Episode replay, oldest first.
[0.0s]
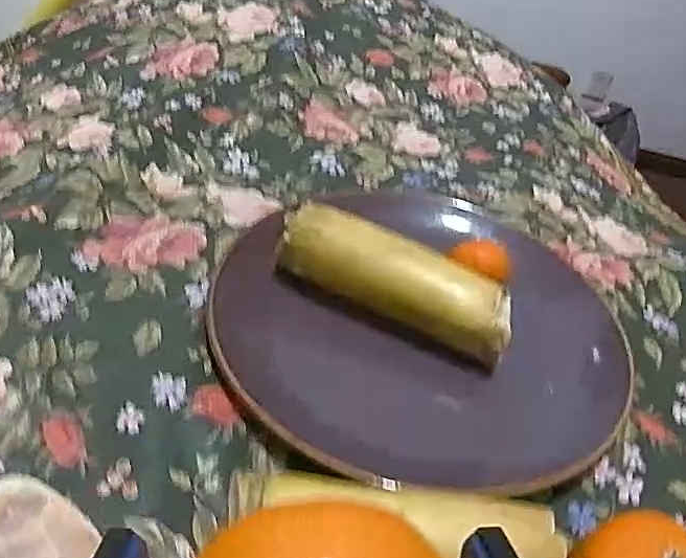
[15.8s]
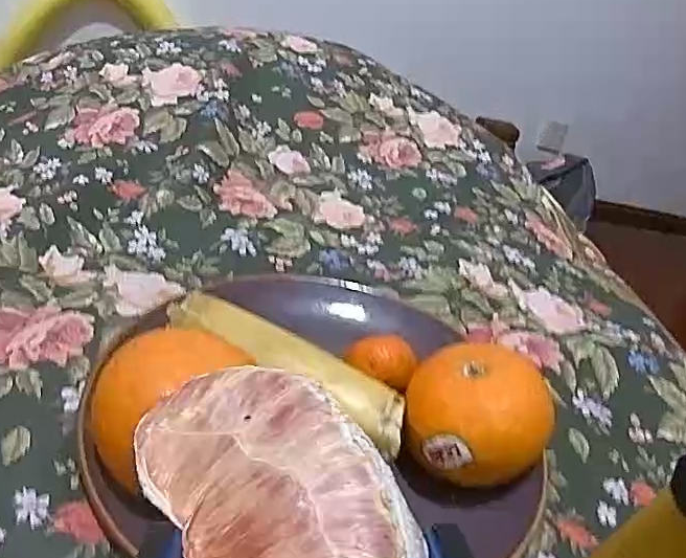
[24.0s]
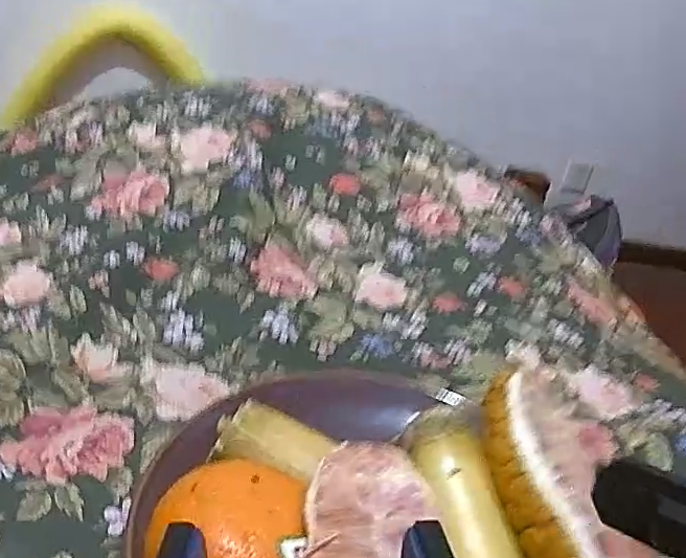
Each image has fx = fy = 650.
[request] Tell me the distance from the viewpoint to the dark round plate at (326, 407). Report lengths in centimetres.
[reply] Around 29.8 centimeters
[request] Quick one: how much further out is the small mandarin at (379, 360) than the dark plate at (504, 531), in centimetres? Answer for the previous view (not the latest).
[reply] Around 4.5 centimeters
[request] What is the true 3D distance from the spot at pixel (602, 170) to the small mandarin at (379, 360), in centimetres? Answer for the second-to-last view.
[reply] Around 189.4 centimeters
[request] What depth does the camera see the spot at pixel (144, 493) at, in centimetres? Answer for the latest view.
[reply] Around 23.4 centimeters
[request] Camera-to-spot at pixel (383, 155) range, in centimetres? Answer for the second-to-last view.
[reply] Around 57.0 centimeters
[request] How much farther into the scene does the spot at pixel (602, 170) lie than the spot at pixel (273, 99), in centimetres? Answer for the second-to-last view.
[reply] Around 136.6 centimeters
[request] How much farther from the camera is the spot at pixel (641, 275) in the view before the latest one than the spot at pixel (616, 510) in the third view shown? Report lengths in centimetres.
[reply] 168.6 centimeters
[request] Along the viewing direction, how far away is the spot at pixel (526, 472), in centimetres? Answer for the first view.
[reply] Around 23.0 centimeters
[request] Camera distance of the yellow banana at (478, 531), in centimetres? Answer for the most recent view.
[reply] Around 19.3 centimeters
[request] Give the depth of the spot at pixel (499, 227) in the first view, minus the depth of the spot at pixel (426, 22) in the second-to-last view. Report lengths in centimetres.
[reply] -114.6 centimeters
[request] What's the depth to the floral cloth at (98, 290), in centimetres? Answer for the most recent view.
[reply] Around 36.8 centimeters
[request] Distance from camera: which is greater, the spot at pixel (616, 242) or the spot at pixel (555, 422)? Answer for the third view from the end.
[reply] The spot at pixel (616, 242)
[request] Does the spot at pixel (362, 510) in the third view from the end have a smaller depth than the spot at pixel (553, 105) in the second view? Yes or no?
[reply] Yes
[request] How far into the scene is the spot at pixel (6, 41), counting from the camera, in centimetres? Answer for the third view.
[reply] Around 118.9 centimeters
